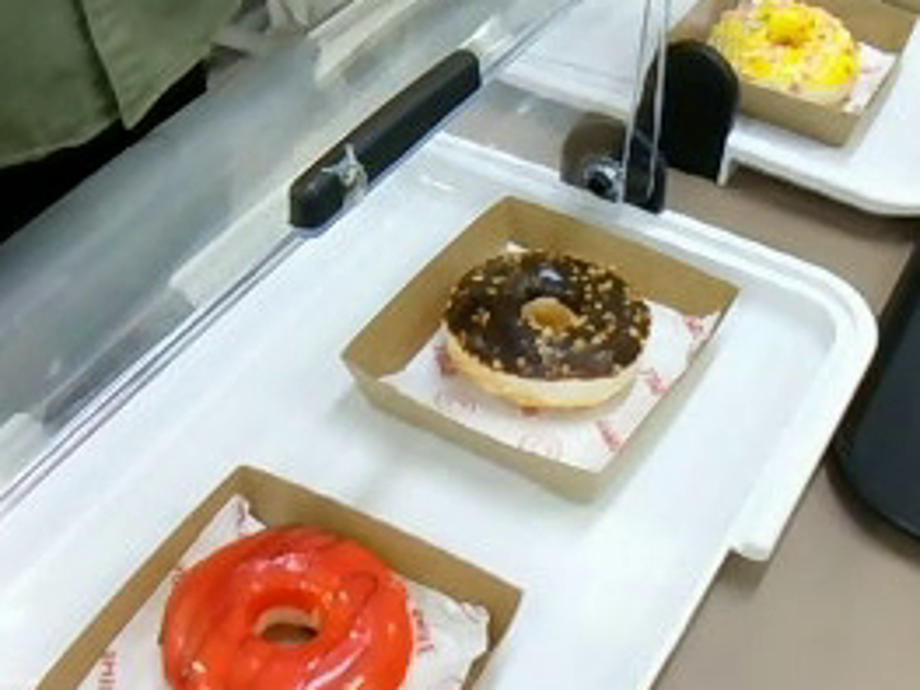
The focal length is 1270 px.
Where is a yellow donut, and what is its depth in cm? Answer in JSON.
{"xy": [792, 47], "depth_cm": 76.2}
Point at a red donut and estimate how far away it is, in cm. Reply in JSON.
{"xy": [302, 688], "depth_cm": 42.2}
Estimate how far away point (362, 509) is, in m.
0.521
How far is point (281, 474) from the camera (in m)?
0.537
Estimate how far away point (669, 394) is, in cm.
55.5
